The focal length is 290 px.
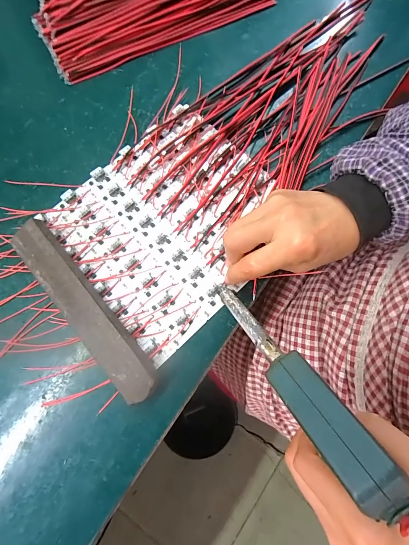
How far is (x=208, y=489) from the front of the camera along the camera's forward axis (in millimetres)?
860

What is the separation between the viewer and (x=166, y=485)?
84.5cm

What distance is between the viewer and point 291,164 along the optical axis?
30.2 centimetres

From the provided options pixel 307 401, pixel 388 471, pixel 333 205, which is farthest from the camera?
pixel 333 205

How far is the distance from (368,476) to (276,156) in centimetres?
29.0

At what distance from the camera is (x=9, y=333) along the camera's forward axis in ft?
0.911

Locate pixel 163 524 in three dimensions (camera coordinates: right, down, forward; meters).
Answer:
(-0.118, 0.717, 0.815)

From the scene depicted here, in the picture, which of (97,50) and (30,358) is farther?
(97,50)

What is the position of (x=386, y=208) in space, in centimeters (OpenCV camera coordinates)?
(15.0, -5.3, 23.6)

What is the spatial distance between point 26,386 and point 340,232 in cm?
30.7

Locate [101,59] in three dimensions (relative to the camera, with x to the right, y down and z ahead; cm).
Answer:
(-13.2, -27.2, 36.5)

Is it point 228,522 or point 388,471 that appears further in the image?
point 228,522

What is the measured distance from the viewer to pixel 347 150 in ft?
0.876

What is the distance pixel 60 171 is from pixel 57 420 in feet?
0.853

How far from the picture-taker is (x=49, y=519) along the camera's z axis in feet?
0.785

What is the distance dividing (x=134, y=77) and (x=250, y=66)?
14.5cm

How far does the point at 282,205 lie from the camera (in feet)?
0.735

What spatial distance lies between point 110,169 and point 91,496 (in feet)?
1.045

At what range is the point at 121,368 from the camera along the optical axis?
0.822 ft

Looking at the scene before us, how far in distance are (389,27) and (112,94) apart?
0.363m

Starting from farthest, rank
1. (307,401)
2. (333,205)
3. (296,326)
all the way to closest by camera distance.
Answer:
(296,326)
(333,205)
(307,401)

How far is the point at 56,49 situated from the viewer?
0.354 m
